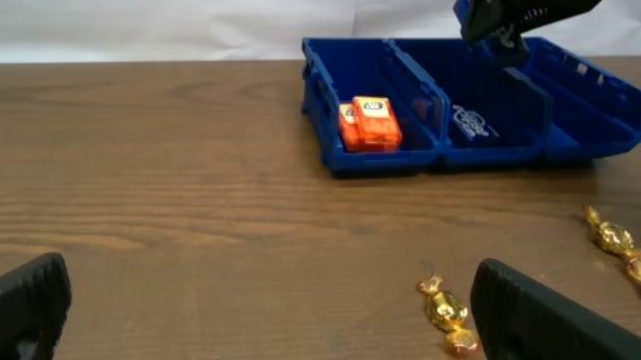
the orange box @ (378, 128) breadth - 3.7 centimetres
the orange box @ (378, 128) depth value - 38.5 centimetres
